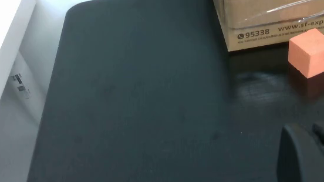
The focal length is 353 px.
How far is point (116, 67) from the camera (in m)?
0.493
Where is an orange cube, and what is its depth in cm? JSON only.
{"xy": [311, 51], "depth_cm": 39.7}
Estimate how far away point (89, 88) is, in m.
0.469
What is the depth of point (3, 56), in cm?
51.1
